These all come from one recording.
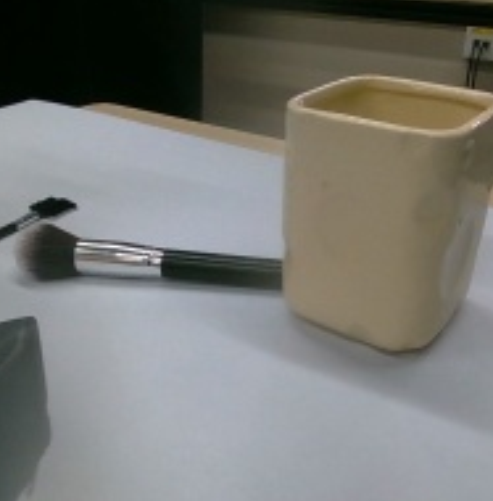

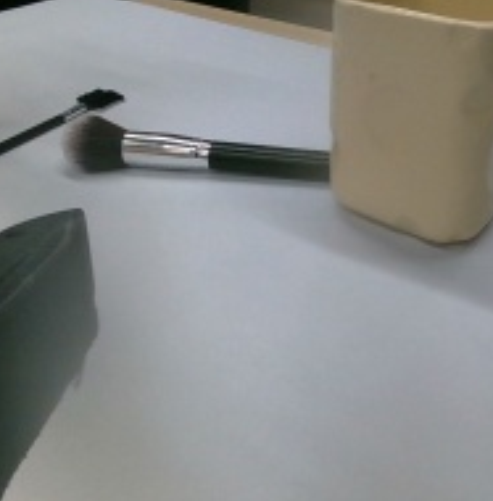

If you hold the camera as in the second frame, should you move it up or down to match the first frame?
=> Up.
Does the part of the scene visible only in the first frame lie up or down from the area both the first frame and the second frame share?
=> Up.
